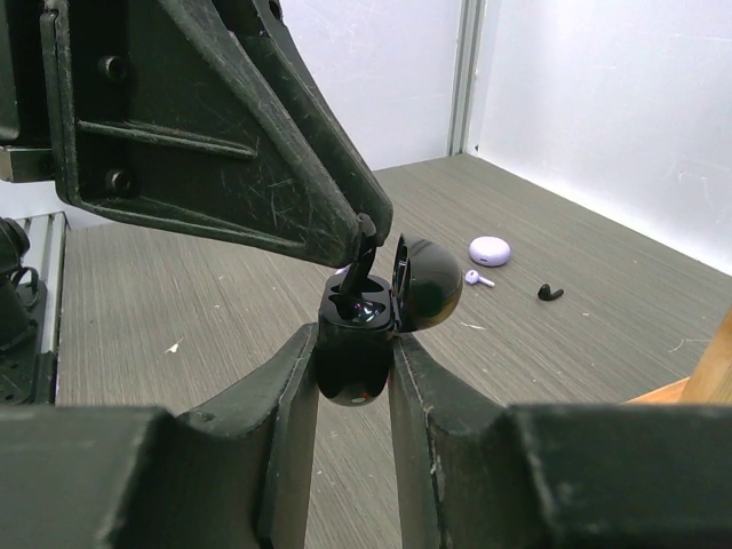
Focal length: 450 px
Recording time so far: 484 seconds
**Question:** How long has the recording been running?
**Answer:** 484 seconds

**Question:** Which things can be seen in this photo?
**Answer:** Black gripper parts, an open glossy black case, a closed lilac case, and earbuds in black and pale lilac are in view.

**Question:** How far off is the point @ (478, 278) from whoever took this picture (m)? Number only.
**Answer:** 0.509

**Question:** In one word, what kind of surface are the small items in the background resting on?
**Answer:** Table

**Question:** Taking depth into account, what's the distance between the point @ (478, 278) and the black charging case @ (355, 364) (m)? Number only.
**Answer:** 0.416

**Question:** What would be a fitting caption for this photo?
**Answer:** Robot grippers work together on a small, glossy black case.

